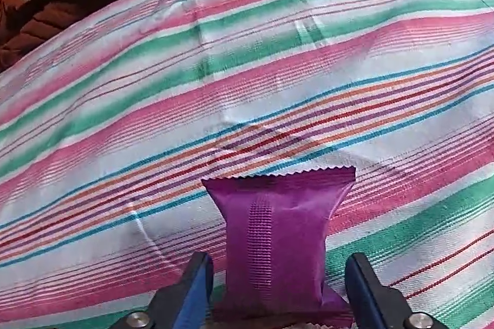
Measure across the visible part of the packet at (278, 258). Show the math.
Real size ~ 4.9 cm
Endpoints: (278, 175), (278, 313)
Apparent size = 313 - 175 = 138 px
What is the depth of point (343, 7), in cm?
19.6
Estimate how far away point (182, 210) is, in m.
0.15
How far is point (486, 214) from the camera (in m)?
0.12
